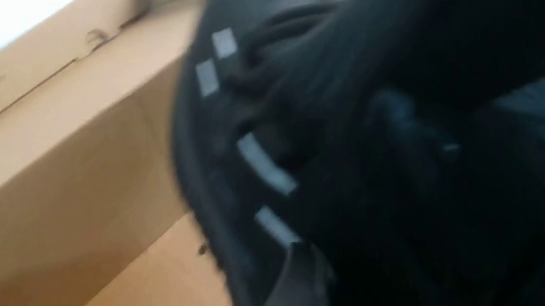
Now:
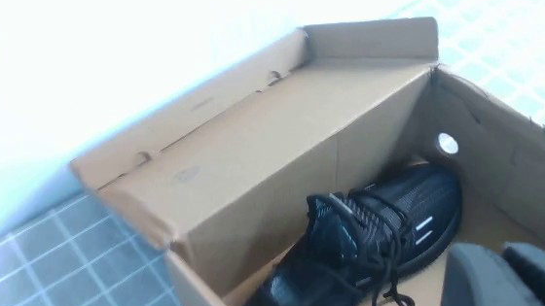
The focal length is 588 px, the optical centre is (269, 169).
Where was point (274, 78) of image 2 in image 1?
[98, 39]
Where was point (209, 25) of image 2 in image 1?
out of view
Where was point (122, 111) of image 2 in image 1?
out of view
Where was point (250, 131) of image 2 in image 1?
[38, 112]
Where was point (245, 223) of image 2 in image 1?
[0, 253]
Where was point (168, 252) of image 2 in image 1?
out of view
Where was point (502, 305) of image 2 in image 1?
on the gripper
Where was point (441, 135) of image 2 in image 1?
hidden
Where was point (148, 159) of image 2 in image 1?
out of view
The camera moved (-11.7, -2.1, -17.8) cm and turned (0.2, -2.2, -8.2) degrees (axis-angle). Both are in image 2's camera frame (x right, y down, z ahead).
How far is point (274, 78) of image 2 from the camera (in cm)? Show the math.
In image 1: (98, 39)
Lens distortion: small
With the camera's turn undone = (98, 39) rotated by (-0.2, 2.2, 8.2) degrees = (142, 21)
Shift in x = 142 - 274 = -132 px
Pixels from centre = 142 - 269 = -127 px
Depth = (focal length × move right - pixels from centre × move ahead) / shift = (588 × (-11.7) - (-127) × (-17.8)) / (-132) = (-6879.6 - 2260.6) / (-132) = -9140.2 / (-132) = 69.2 cm
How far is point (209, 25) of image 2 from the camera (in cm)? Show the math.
In image 1: out of view, so can't triangulate
Depth ≈ 60.8 cm
